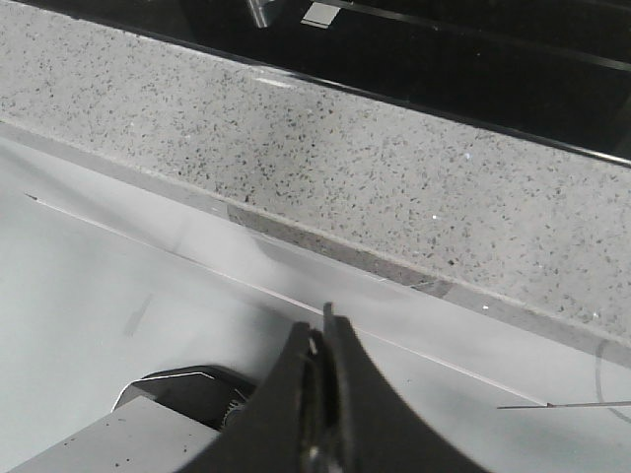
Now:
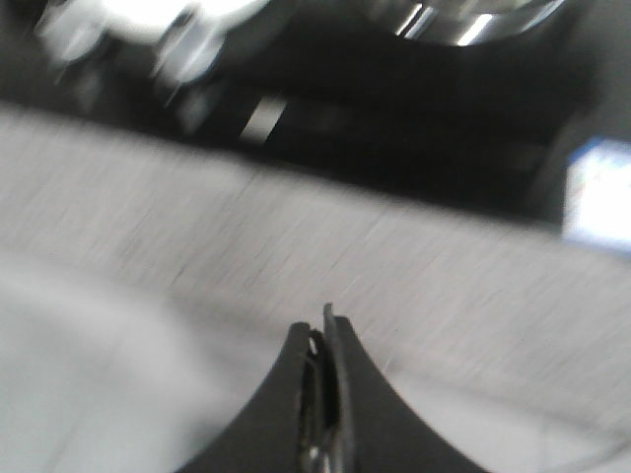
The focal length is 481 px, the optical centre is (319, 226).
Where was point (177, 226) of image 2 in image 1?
[242, 142]
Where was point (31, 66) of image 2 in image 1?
out of view
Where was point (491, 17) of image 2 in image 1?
out of view
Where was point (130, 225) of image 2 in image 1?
[192, 138]
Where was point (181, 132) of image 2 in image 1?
[245, 34]
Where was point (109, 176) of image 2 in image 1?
[169, 82]
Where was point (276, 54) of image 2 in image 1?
out of view
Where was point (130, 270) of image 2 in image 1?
[194, 188]
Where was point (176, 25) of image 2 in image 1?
out of view
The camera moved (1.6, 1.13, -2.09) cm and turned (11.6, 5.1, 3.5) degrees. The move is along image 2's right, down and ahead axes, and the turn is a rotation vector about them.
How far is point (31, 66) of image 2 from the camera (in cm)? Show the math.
Match in image 1: out of view, so can't triangulate
Depth ≈ 38.2 cm
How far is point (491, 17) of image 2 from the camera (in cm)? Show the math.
Match in image 1: out of view, so can't triangulate
Depth ≈ 35.7 cm
